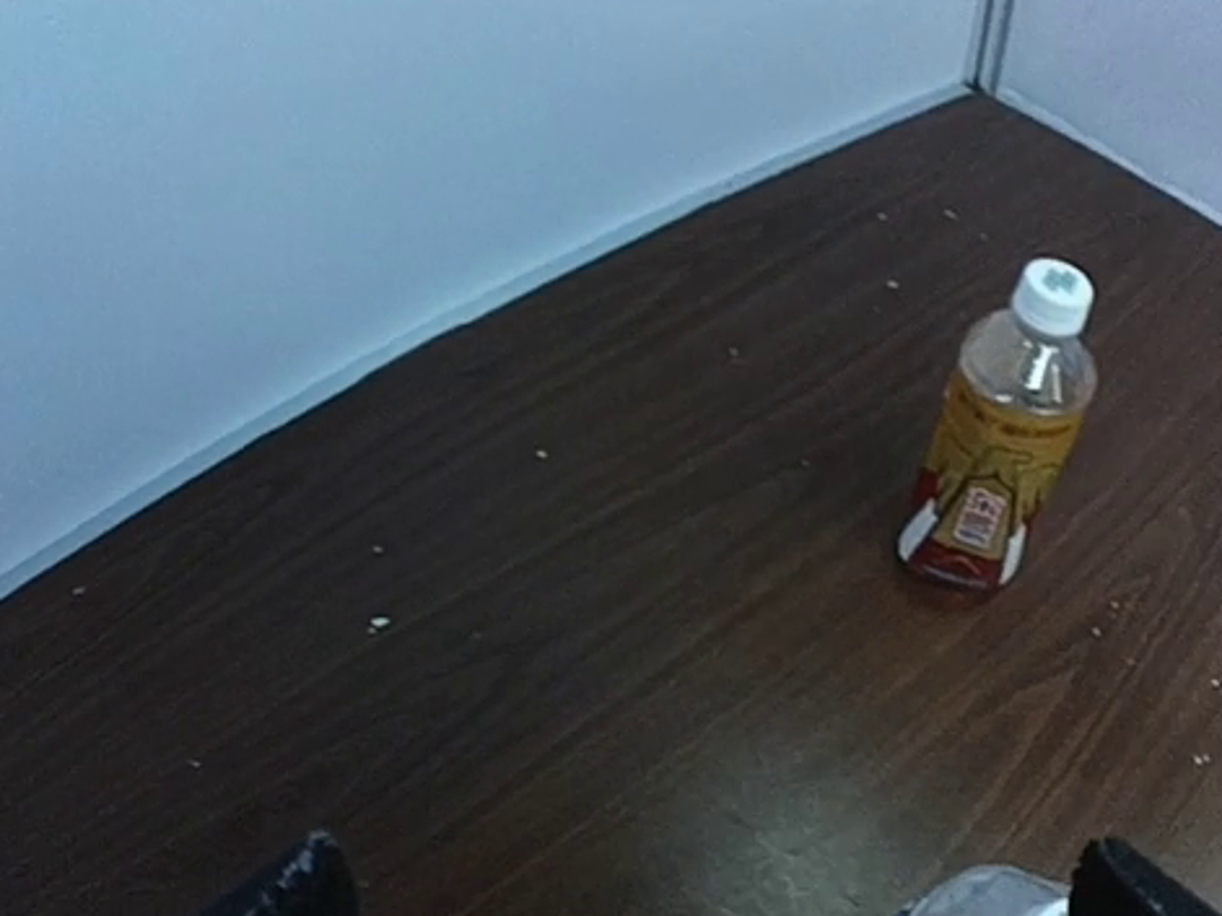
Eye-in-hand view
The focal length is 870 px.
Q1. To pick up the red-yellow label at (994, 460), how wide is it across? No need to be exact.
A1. 2 inches

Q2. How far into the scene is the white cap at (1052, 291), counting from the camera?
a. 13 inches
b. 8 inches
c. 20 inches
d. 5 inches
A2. a

